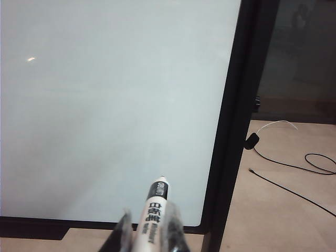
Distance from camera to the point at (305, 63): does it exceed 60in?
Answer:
Yes.
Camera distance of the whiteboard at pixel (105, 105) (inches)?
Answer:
Around 12.1in.
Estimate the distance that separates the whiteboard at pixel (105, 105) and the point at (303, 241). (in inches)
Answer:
Around 49.6in.
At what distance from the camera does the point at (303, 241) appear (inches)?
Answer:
Around 45.4in.
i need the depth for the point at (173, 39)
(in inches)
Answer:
Around 10.7in.
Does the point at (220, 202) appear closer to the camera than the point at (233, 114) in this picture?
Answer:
No.
